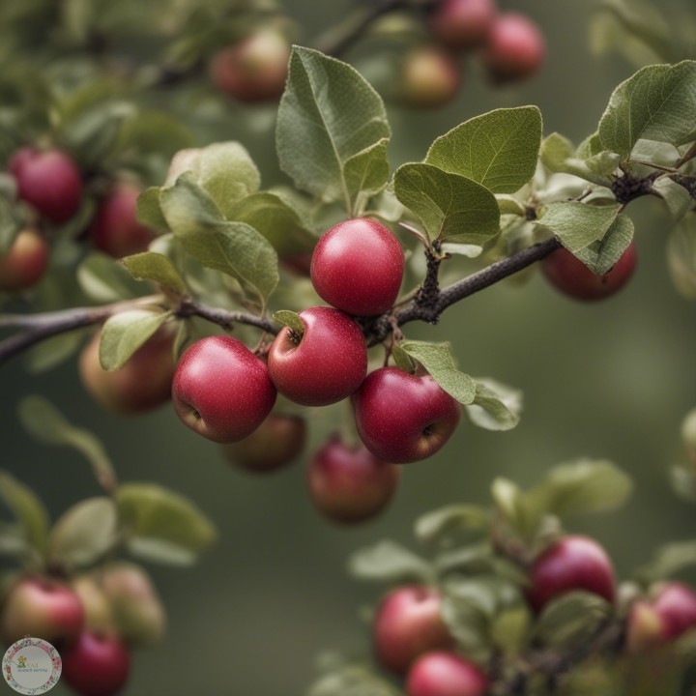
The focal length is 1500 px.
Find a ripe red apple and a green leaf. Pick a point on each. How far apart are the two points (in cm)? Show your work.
Ripe red apple: pixel (403, 415), depth ≈ 44.3 cm
Green leaf: pixel (330, 128), depth ≈ 48.1 cm
Gap in the image plane ≈ 9.3 cm
Depth gap = 48.1 - 44.3 = 3.8 cm
Total distance = √(gap in the image plane² + depth gap²) = √(9.3² + 3.8²) = 10.0 cm
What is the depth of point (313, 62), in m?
0.468
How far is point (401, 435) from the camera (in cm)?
44.6
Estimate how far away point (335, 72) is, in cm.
47.3
